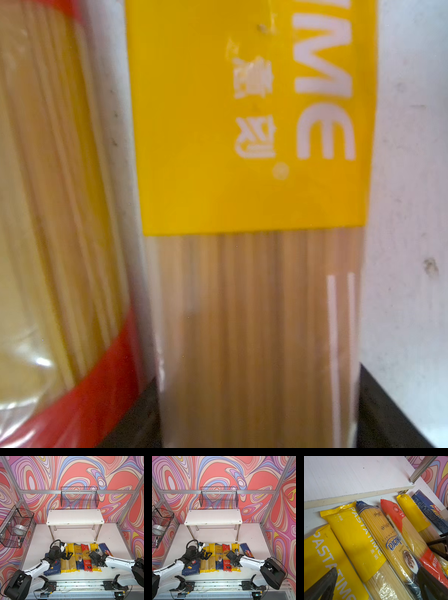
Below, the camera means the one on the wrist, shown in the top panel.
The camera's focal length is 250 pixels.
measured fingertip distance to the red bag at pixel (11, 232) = 9 cm
